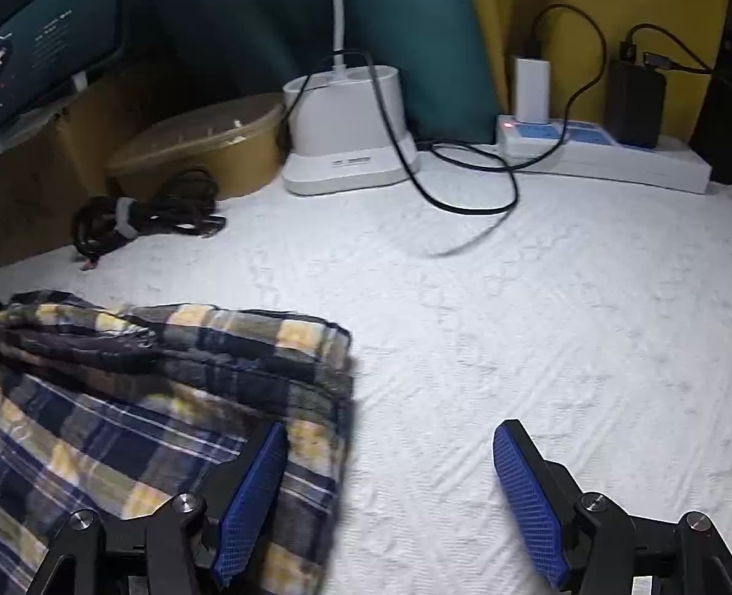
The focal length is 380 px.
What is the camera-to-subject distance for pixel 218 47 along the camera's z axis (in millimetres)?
285

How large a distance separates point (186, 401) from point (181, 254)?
15.6cm

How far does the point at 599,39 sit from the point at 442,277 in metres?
0.25

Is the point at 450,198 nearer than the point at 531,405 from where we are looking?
No

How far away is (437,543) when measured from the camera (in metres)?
0.10

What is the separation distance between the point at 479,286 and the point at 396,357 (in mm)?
57

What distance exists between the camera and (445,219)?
22.2cm

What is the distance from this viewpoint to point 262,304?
18.9cm

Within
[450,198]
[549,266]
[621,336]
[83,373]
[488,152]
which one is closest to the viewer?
[83,373]

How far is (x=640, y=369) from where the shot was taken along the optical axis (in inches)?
5.03

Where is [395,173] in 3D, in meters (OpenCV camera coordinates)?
(0.020, -0.087, 0.258)

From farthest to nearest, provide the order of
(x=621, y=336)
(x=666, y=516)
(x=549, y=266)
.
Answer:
(x=549, y=266) → (x=621, y=336) → (x=666, y=516)

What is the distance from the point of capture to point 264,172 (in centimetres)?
28.4

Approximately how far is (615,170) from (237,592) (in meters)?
0.33

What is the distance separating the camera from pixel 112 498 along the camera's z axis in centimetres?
9.4

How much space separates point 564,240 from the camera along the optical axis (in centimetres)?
19.4

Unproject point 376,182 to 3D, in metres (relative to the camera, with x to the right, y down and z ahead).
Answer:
(0.006, -0.081, 0.260)

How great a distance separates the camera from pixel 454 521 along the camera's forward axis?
0.10 meters

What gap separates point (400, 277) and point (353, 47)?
20.4 cm

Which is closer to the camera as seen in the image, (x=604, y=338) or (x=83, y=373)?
(x=83, y=373)

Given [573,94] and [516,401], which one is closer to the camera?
[516,401]

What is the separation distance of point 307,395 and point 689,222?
0.889 feet

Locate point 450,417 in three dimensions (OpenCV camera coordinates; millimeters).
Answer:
(31, 43, 131)
